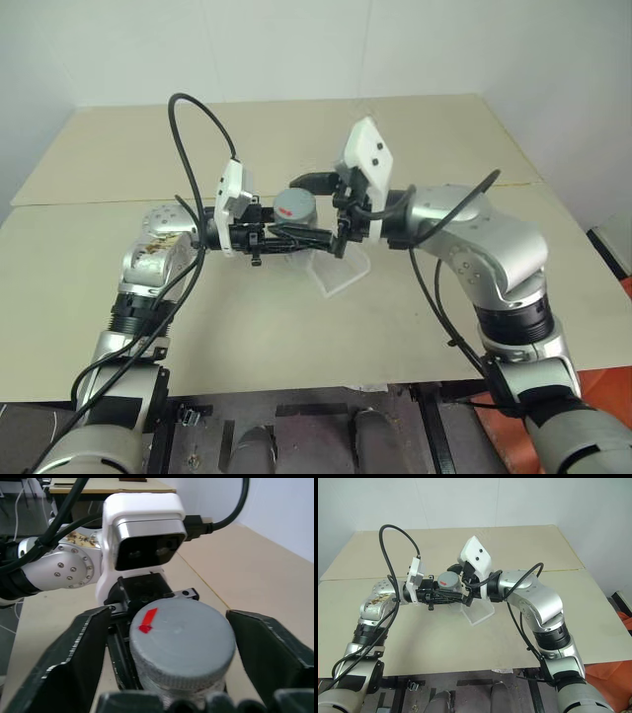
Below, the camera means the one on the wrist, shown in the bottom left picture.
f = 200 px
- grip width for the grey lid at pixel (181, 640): 4.6 cm
